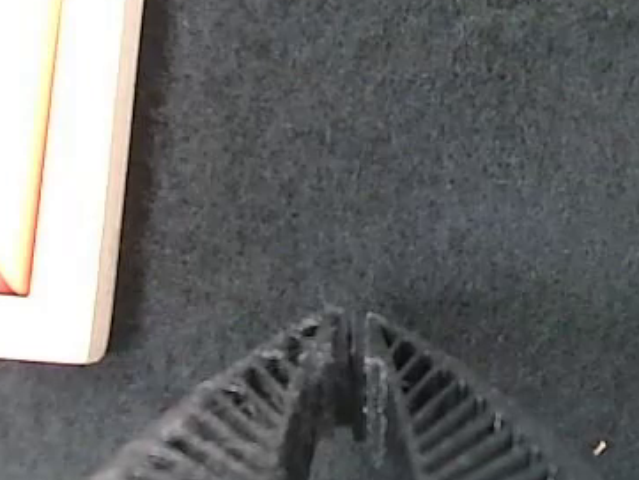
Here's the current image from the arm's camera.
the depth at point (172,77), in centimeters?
Approximately 17.3 centimeters.

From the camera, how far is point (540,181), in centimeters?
Approximately 15.7 centimeters.

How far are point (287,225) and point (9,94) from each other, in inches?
Approximately 2.5 inches.

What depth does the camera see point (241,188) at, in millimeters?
Approximately 170 millimeters.

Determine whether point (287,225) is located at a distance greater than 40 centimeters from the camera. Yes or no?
No.

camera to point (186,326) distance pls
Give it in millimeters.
Approximately 172 millimeters.

